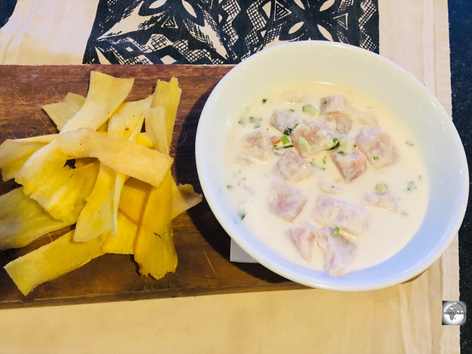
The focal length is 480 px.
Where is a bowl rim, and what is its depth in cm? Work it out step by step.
Location: (281, 271)
Edges: (202, 110), (455, 235)
Size in pixels = sqrt((455 - 202)**2 + (235 - 110)**2) = 282 px
Real size ~ 17.4 cm
Depth = focal length * real size / size in pixels = 480 * 17.4 / 282 = 29.6 cm
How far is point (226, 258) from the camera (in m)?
0.35
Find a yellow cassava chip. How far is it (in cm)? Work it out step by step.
Location: (117, 154)
Edges: (59, 136), (167, 170)
Size in pixels = sqrt((167 - 59)**2 + (170 - 136)**2) = 113 px
Real size ~ 7.4 cm
Depth = focal length * real size / size in pixels = 480 * 7.4 / 113 = 31.4 cm
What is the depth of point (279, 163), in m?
0.33
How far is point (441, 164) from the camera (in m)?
0.33
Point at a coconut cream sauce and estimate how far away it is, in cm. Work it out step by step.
Location: (355, 191)
Edges: (224, 148), (426, 210)
Size in pixels = sqrt((426 - 224)**2 + (210 - 148)**2) = 211 px
Real size ~ 14.3 cm
Depth = focal length * real size / size in pixels = 480 * 14.3 / 211 = 32.5 cm
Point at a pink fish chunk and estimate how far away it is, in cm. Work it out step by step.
Location: (340, 214)
Edges: (315, 206), (367, 223)
Size in pixels = sqrt((367 - 315)**2 + (223 - 206)**2) = 55 px
Real size ~ 3.5 cm
Depth = focal length * real size / size in pixels = 480 * 3.5 / 55 = 30.5 cm
